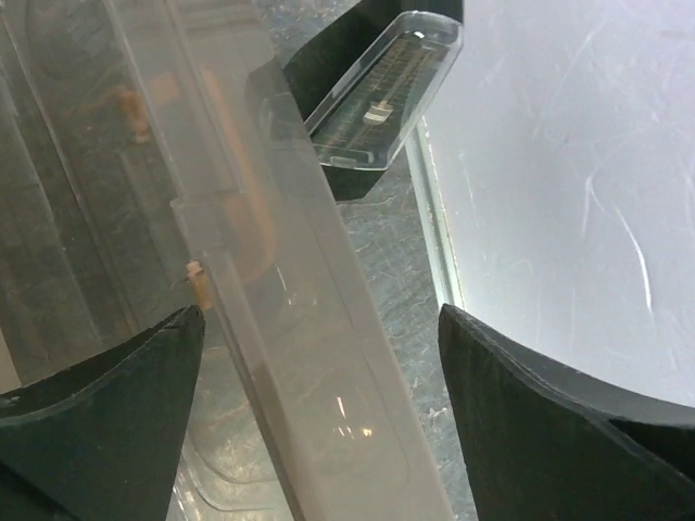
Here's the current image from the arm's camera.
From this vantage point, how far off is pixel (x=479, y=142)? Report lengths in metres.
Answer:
~0.442 metres.
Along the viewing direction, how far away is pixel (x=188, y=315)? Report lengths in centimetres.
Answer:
~13.3 centimetres.
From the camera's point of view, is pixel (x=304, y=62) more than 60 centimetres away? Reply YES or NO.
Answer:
NO.
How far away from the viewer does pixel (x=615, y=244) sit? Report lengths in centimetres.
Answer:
~33.4 centimetres.
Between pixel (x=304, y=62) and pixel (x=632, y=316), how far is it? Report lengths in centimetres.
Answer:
~29.2 centimetres.
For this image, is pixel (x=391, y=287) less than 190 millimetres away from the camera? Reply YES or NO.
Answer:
NO.
